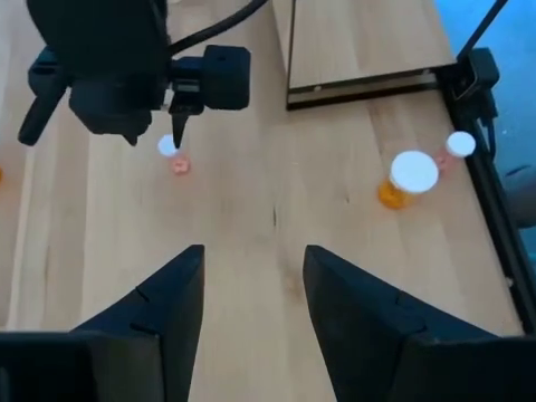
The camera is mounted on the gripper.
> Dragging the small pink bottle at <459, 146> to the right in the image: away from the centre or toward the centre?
Away from the centre
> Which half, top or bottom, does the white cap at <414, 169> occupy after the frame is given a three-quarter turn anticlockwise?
Bottom
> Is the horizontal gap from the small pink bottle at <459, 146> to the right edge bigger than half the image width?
No
